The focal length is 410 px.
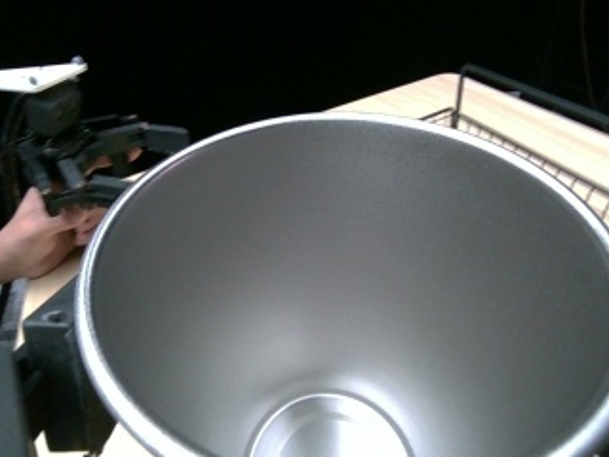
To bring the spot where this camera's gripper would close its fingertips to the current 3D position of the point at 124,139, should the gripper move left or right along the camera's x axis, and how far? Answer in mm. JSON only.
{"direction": "left", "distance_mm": 167}

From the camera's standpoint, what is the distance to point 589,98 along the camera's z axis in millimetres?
1414

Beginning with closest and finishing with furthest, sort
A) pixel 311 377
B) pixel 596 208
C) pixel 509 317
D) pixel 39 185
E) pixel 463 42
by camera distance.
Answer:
1. pixel 509 317
2. pixel 311 377
3. pixel 39 185
4. pixel 596 208
5. pixel 463 42

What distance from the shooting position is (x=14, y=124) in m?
0.308

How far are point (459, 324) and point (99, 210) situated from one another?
35.8 centimetres

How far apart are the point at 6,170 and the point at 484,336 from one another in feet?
1.196

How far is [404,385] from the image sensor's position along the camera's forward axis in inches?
4.29

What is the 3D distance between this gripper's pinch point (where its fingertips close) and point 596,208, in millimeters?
355

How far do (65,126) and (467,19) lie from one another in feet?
4.347

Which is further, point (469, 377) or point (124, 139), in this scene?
point (124, 139)

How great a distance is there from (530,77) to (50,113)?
164.0 centimetres

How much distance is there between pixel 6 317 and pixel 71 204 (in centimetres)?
129.7

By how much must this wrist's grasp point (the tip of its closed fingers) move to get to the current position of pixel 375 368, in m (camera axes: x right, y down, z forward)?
(0.016, 0.030, 0.002)

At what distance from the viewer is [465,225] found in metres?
0.090

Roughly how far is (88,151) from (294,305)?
12.18 inches

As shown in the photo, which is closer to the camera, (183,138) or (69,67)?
(69,67)

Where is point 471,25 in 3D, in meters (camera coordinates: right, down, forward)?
(0.522, -0.637, 1.319)

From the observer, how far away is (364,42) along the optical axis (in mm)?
1174

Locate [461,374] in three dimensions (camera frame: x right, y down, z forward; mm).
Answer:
(36, 33, 95)

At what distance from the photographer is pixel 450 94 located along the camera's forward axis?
564 millimetres

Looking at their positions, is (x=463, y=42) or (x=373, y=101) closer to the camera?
(x=373, y=101)

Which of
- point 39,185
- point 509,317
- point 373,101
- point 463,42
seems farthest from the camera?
point 463,42

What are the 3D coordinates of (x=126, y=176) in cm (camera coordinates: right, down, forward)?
(-17.0, -5.0, 38.6)

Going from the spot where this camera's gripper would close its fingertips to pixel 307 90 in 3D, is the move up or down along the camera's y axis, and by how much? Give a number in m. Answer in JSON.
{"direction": "up", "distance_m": 0.395}

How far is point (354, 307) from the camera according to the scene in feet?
0.358

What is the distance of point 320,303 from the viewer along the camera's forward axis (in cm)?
10.9

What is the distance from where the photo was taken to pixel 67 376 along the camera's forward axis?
6.4 cm
